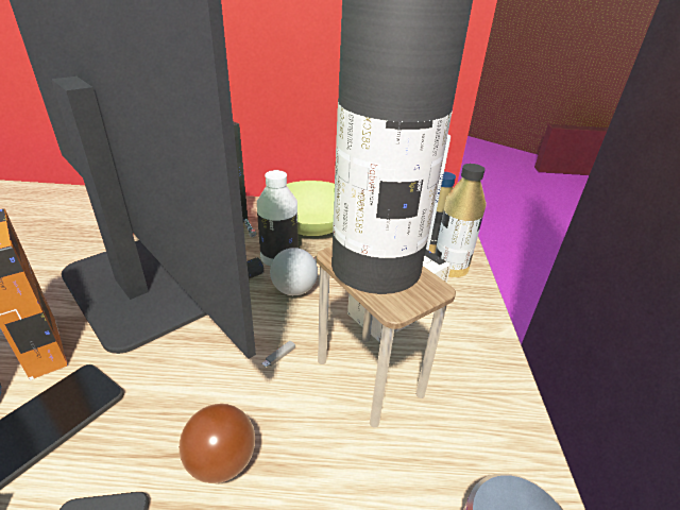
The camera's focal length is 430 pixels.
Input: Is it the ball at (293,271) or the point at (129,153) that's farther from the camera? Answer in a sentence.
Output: The ball at (293,271), it's more distant.
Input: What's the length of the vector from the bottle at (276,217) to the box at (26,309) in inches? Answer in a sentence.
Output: I get 12.2in.
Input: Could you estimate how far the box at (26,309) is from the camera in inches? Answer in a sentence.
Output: The depth is 17.3in.
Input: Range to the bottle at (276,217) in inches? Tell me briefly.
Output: 24.4in.
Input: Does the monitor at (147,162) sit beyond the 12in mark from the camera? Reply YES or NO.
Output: YES.
